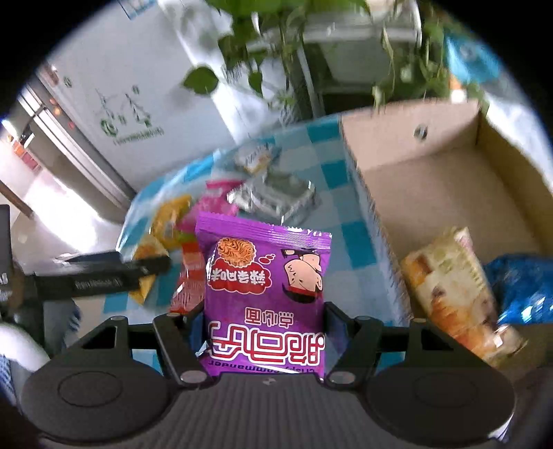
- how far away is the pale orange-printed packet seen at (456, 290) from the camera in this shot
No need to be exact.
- roughly 139 mm
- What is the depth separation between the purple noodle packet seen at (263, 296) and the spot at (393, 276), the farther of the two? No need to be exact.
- roughly 50 mm
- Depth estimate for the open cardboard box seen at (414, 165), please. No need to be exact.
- roughly 260 mm
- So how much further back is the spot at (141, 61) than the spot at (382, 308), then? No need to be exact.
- roughly 100 mm
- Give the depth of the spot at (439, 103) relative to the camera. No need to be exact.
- roughly 209 mm
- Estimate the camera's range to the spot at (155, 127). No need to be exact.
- roughly 452 mm
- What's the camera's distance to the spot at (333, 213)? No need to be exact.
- roughly 278 mm
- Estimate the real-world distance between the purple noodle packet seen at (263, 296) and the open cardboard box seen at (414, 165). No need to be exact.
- roughly 253 mm
